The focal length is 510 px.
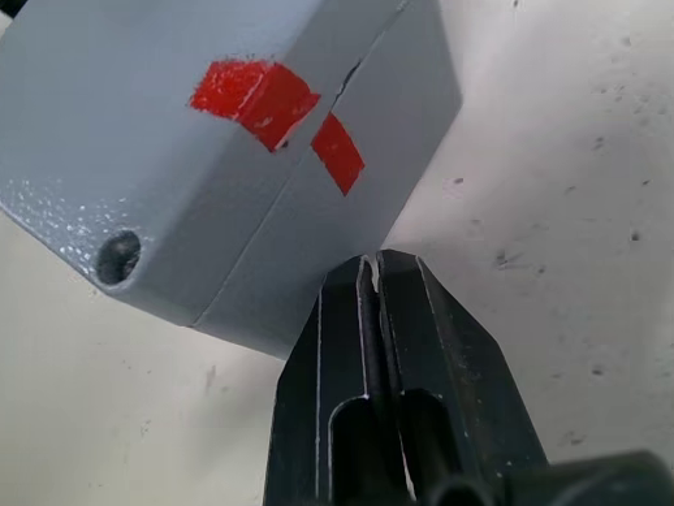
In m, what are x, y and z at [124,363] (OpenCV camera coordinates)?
(-0.055, 0.029, 0.133)

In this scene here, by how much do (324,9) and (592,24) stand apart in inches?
3.37

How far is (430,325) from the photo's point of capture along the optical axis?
0.071 m

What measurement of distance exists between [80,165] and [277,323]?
4.0 cm

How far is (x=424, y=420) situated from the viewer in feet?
0.202

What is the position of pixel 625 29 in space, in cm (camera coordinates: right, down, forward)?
(6.8, -5.3, 11.7)

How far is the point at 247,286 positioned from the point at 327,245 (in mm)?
19

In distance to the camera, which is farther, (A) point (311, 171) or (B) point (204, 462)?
(B) point (204, 462)

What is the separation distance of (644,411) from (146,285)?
0.086 metres

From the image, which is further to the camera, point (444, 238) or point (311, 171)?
point (444, 238)

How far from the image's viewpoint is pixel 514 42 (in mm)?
125

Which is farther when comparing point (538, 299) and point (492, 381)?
point (538, 299)

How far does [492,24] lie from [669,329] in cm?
8.4

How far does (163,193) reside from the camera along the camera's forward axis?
2.55 inches

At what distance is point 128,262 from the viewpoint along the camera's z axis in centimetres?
6.8

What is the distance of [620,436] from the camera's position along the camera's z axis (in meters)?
0.089

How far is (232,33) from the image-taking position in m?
0.068

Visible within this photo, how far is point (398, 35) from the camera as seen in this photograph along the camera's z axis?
8.8 cm

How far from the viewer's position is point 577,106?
114 mm

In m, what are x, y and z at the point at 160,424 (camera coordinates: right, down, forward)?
(-0.043, 0.042, 0.124)

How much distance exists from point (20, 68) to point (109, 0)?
0.018m
